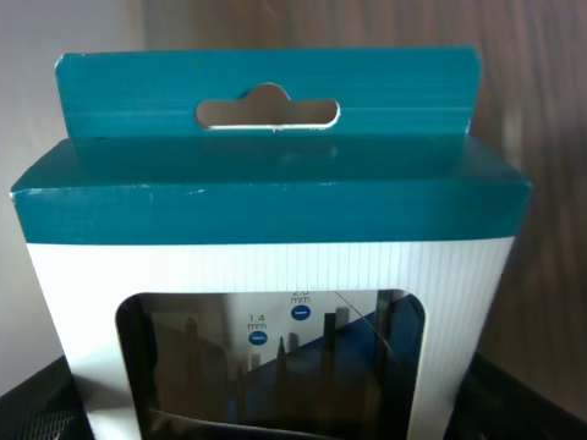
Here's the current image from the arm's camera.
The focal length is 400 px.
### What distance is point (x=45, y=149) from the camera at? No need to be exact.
14 cm

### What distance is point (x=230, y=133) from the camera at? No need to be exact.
7 cm

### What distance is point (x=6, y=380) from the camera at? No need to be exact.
15 cm

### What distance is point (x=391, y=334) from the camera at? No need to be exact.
8 cm

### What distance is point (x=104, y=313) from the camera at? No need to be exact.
6 cm

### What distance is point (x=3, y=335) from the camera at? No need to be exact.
15 cm

